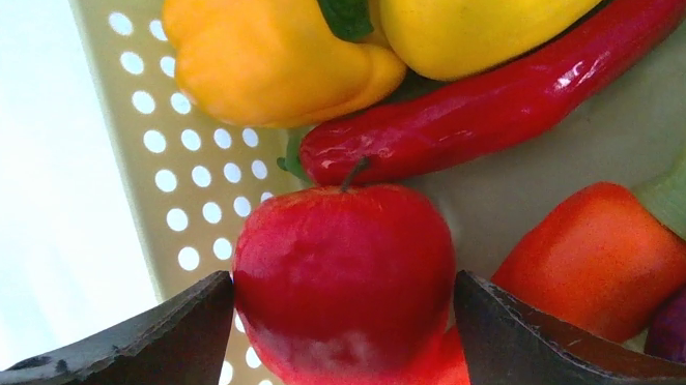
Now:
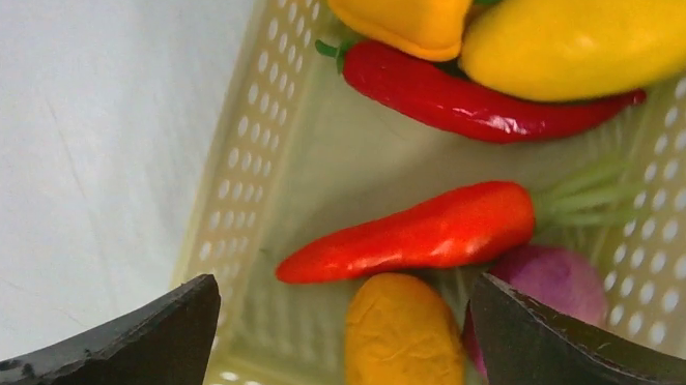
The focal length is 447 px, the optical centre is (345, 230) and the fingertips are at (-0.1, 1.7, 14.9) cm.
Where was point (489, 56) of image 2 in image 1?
[422, 45]
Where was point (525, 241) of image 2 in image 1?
out of view
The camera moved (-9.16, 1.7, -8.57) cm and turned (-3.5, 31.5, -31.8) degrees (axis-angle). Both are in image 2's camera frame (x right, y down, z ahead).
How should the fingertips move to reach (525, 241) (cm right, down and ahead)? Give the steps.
Same point in image 1: out of view, so can't triangulate
Depth by eye ≈ 22.1 cm
Right of the camera = (x − centre x) × depth / focal length = (525 − 345) × 22.1 / 447 = 8.9 cm
Down from the camera = (y − centre y) × depth / focal length = (241 − 230) × 22.1 / 447 = 0.5 cm
From the fingertips = (right, down, depth) − fingertips = (8.9, 0.5, 22.1) − (-0.1, 1.7, 14.9) = (9.0, -1.2, 7.2) cm
If I closed now, would that point be between the fingertips? no
